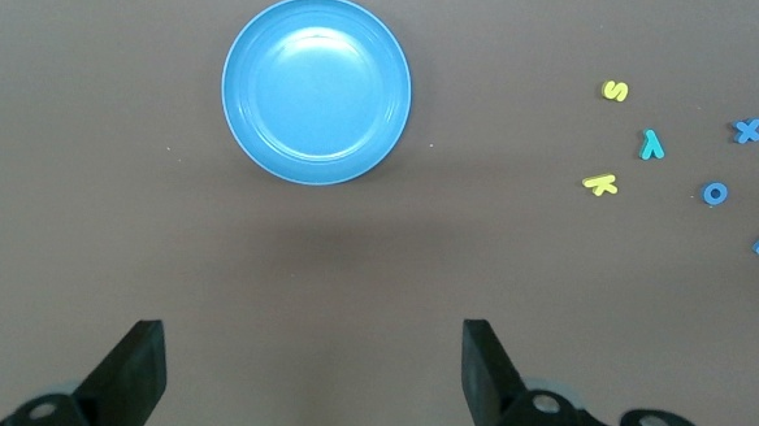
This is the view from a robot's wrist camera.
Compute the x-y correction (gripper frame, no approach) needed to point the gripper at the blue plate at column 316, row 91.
left 2.3 cm and up 8.2 cm
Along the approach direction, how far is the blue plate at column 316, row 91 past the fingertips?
about 38.7 cm
